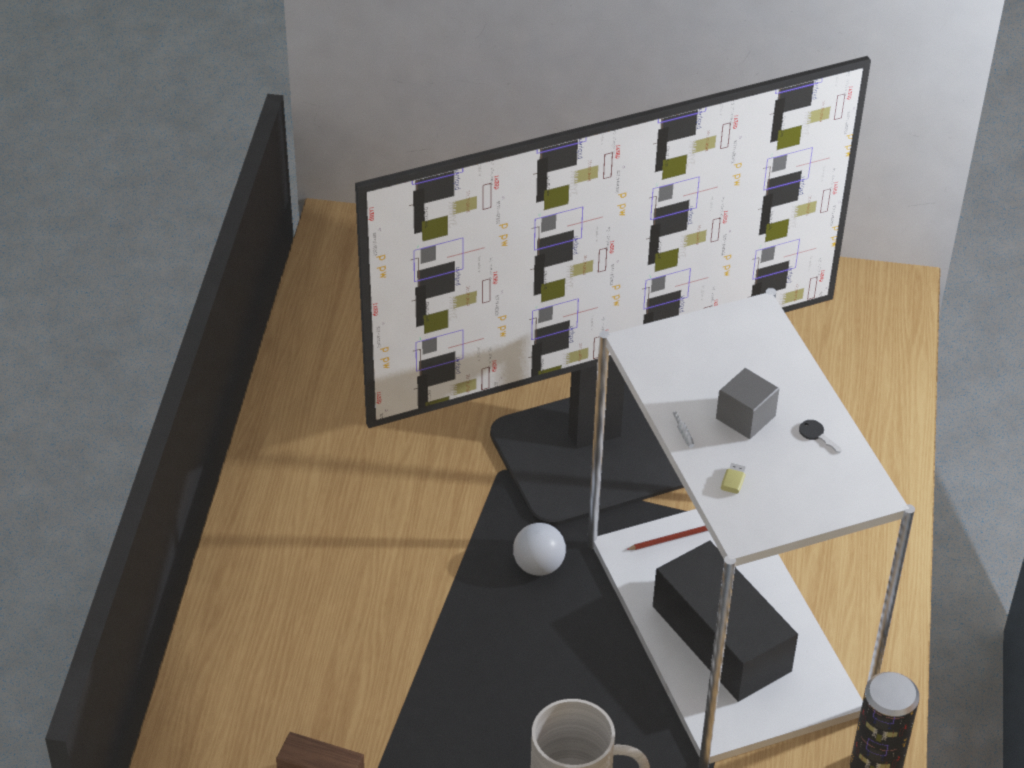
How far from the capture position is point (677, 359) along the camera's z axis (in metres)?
2.297

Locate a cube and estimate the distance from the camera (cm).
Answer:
(747, 403), 220.1 cm

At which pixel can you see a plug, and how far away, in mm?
(733, 478), 2181 mm

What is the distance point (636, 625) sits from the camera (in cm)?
246.8

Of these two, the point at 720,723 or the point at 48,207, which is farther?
the point at 48,207

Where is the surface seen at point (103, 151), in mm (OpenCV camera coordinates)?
(-720, -410, 4098)

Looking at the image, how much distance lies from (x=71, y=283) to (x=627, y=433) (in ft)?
4.926

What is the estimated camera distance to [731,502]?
7.119 feet

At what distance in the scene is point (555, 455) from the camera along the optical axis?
8.646ft

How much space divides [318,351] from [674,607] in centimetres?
58.0

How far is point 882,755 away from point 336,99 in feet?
3.465

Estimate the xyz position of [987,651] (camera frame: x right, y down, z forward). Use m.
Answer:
(0.688, 0.387, 3.367)

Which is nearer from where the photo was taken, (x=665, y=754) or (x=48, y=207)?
(x=665, y=754)

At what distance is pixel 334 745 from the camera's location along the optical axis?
7.574ft

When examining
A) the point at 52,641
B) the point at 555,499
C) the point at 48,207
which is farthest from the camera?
the point at 48,207

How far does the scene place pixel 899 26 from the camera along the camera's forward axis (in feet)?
8.600

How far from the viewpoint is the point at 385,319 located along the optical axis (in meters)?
2.362

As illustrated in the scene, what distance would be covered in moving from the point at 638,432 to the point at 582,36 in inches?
18.27

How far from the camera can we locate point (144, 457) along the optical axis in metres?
2.441
